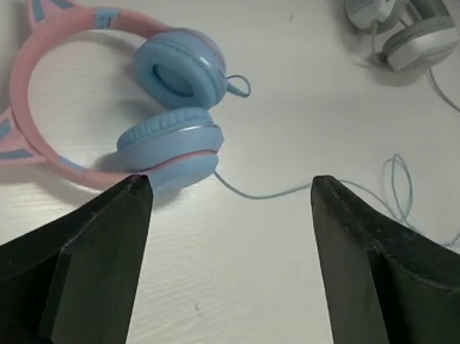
tool tip to the headphones at (166, 96)	30.7 centimeters.
